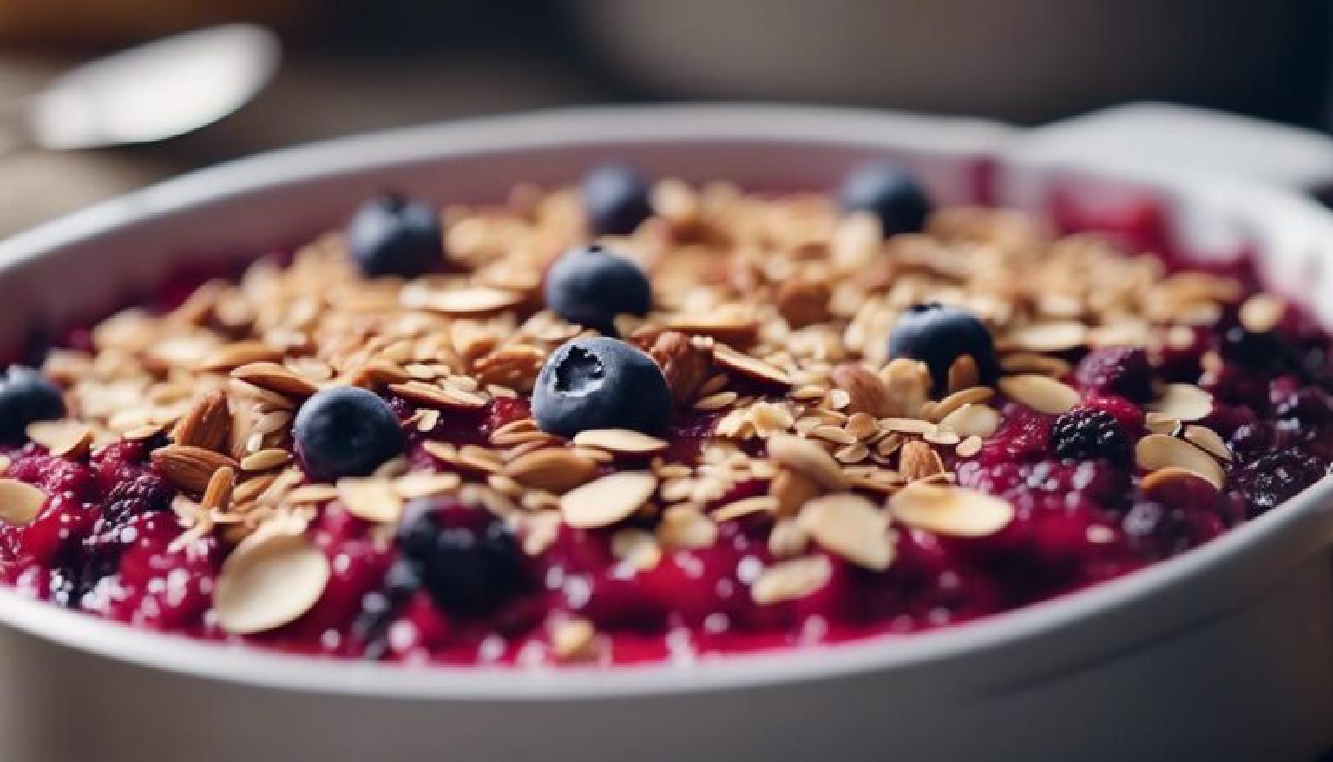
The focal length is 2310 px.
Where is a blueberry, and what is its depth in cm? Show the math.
Location: (601, 389)
Opposite edges: (535, 387), (670, 391)
Apparent span = sqrt((670 - 535)**2 + (391 - 387)**2) = 135 px
Physical span ~ 1.6 cm
Distance from the camera = focal length * physical span / apparent span = 2310 * 1.6 / 135 = 27.4 cm
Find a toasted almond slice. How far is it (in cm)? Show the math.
Location: (950, 509)
Opposite edges: (889, 502), (1012, 518)
Apparent span = sqrt((1012 - 889)**2 + (518 - 502)**2) = 124 px
Physical span ~ 1.3 cm
Distance from the camera = focal length * physical span / apparent span = 2310 * 1.3 / 124 = 24.2 cm
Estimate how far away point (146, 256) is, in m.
0.343
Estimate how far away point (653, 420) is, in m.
0.267
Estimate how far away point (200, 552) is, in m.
0.252
